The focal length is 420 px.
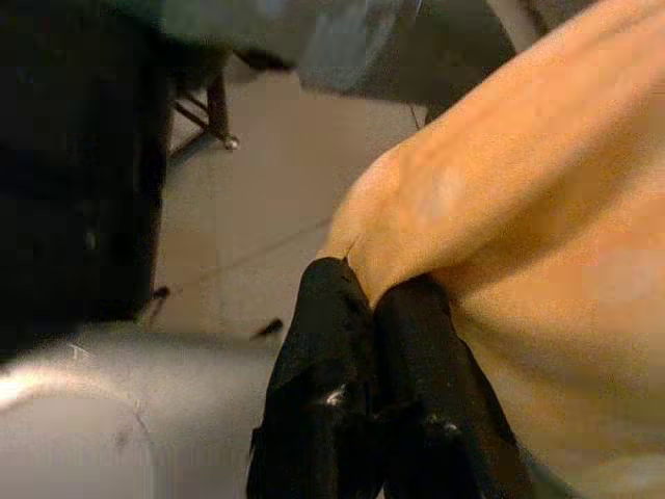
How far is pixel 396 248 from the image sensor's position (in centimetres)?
7.8

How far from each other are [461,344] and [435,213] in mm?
24

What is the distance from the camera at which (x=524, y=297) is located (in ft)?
0.241

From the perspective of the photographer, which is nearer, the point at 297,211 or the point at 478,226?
the point at 478,226

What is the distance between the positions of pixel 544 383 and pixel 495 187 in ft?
0.122

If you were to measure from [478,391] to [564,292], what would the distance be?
0.025m

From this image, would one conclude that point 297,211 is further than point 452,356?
Yes

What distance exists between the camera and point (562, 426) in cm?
8.0

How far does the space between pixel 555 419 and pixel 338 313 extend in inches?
1.87

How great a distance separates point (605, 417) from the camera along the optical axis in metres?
0.075

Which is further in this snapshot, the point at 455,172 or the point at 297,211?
the point at 297,211

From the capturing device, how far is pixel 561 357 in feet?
0.240

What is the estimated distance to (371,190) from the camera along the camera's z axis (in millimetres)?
96

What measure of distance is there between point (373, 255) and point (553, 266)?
3.1cm

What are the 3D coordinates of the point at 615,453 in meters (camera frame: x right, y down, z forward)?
(0.055, 0.040, 0.083)

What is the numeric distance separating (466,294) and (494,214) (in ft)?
0.052

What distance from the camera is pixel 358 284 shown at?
78 millimetres

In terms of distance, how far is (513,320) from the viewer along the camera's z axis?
0.074 meters

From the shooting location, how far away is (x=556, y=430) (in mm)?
81

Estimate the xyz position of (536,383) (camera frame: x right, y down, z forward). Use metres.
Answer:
(0.038, 0.025, 0.077)

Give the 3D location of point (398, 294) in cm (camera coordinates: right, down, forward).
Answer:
(1.1, 0.8, 7.2)
